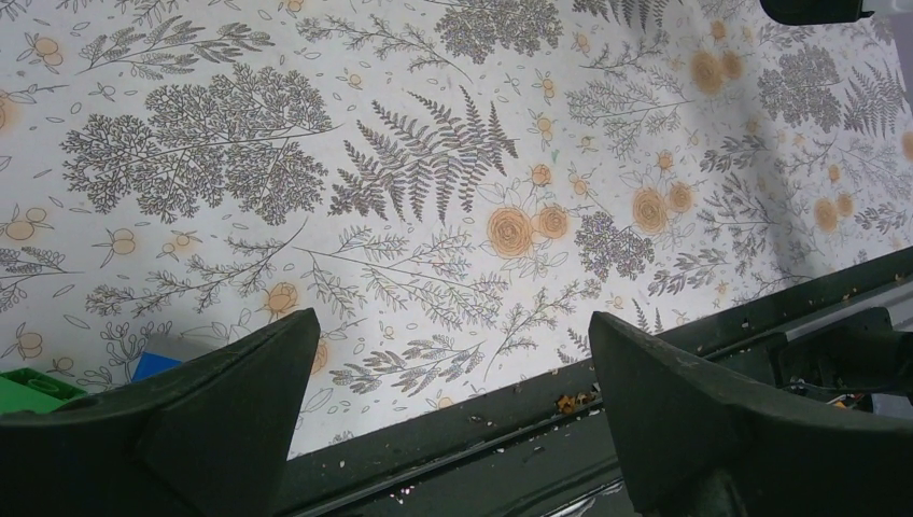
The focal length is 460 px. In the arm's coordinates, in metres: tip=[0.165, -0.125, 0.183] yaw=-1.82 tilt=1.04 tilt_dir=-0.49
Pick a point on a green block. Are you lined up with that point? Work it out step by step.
Green block: at (32, 392)
Where the gripper would land, going straight down: (356, 320)
Gap right in the image ≈ -0.159 m
Gap up in the image ≈ -0.034 m
Image right, in the arm's axes = (cos(yaw), sin(yaw)) = (cos(-1.82), sin(-1.82)) = (-0.247, -0.969)
Image up, in the arm's axes = (-sin(yaw), cos(yaw)) = (0.969, -0.247)
Move = gap right × image right + gap up × image up = -0.159 × (-0.247, -0.969) + (-0.034) × (0.969, -0.247) = (0.006, 0.162) m
Target = tip + move = (0.165, -0.125) + (0.006, 0.162) = (0.171, 0.037) m
Distance to move = √(0.006² + 0.162²) = 0.162 m
Lined up (within 0.02 m)? 0.162 ≥ 0.02, so no
